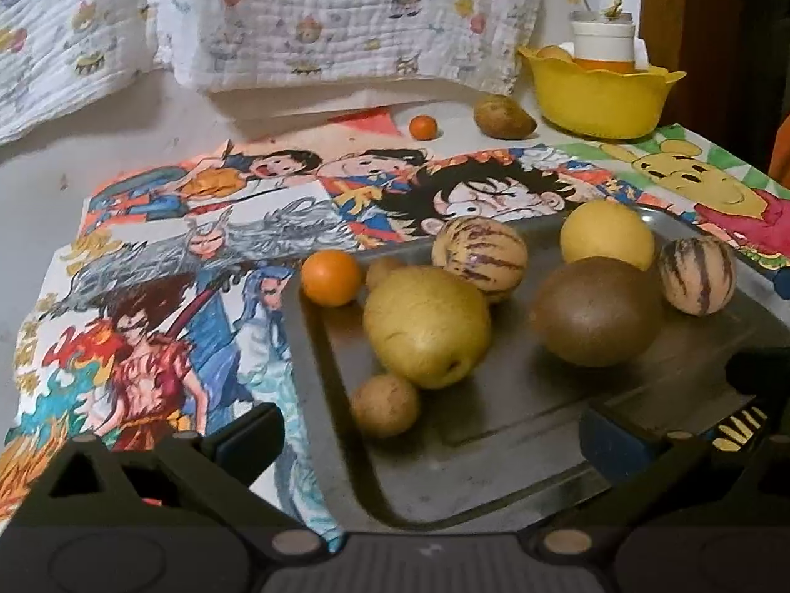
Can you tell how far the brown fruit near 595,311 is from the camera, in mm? 202
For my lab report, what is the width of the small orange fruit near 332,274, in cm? 3.6
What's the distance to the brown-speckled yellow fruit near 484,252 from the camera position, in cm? 24.3
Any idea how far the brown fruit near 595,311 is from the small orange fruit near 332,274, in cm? 14.2
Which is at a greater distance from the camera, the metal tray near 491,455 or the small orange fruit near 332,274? small orange fruit
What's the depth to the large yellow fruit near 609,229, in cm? 25.3
